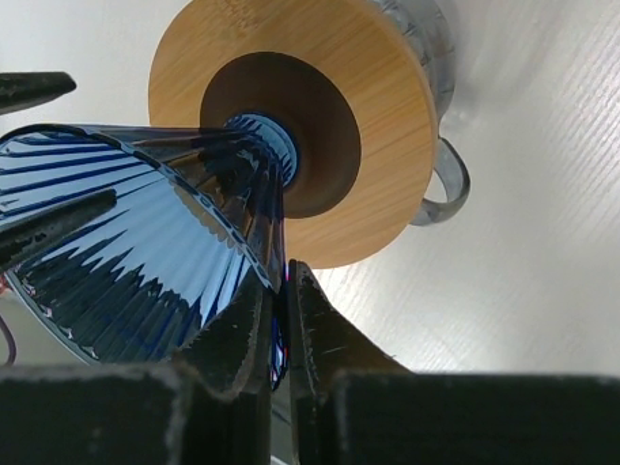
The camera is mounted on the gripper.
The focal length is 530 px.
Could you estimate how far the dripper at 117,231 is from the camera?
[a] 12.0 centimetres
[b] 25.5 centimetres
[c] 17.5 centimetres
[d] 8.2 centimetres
[c]
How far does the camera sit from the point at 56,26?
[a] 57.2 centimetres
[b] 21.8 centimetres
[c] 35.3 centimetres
[c]
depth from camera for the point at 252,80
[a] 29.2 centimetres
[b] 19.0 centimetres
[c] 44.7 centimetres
[b]
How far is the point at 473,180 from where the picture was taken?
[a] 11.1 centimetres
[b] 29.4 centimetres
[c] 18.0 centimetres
[b]
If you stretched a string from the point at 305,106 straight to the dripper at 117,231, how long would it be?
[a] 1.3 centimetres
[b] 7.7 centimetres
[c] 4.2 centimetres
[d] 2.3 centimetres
[b]
